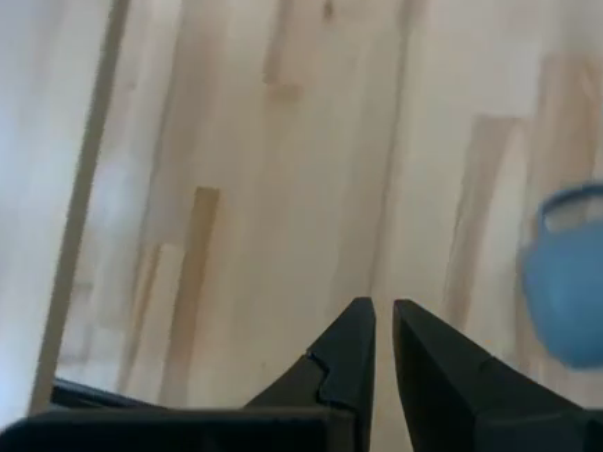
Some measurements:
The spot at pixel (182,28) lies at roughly 430 mm from the camera.
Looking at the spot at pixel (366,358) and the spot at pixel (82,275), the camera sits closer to the spot at pixel (366,358).
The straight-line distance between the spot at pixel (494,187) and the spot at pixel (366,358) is 276 mm.
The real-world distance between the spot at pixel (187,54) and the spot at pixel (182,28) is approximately 28 mm.
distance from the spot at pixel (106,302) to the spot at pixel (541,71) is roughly 406 mm
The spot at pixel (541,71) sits 312 mm from the camera.
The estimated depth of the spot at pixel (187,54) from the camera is 424 mm.
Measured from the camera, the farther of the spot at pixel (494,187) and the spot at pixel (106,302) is the spot at pixel (106,302).
